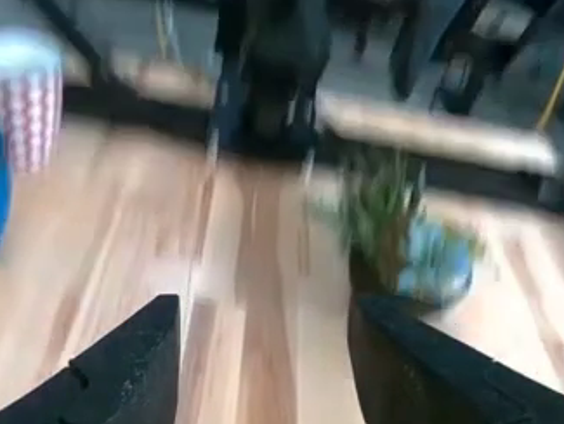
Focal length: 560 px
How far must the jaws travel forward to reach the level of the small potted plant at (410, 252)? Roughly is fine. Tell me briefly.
29 cm forward.
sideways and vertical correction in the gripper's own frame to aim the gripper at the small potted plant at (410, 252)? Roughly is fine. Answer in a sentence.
The sideways and vertical offset from the gripper's axis to the small potted plant at (410, 252) is 14 cm to the right and 12 cm down.
